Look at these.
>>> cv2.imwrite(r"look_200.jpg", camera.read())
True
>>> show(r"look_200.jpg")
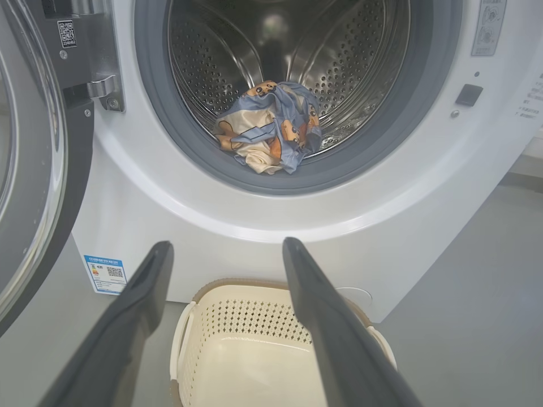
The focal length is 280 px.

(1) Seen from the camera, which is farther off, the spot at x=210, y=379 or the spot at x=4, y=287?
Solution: The spot at x=210, y=379.
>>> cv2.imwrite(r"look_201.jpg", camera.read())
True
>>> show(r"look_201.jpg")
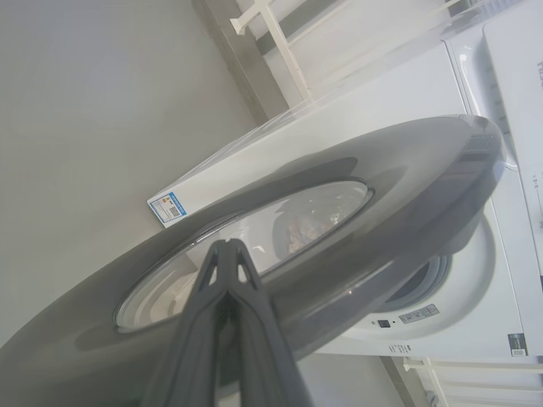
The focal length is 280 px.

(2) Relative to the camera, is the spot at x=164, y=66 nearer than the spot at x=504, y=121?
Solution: Nope.
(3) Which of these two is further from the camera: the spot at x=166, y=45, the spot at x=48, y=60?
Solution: The spot at x=166, y=45.
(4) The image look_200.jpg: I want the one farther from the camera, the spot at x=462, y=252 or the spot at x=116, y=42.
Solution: The spot at x=462, y=252.
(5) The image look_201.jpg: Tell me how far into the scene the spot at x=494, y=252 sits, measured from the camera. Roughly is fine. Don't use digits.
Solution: Forty-five centimetres.
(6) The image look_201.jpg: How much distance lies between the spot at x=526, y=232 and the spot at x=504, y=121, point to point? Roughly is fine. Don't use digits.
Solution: Seventeen centimetres.
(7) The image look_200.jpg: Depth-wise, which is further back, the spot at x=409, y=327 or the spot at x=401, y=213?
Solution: The spot at x=409, y=327.
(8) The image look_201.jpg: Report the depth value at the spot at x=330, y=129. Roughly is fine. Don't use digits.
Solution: Forty-three centimetres.
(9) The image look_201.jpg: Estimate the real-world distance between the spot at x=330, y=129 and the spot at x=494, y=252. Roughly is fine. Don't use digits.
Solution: Thirty-one centimetres.
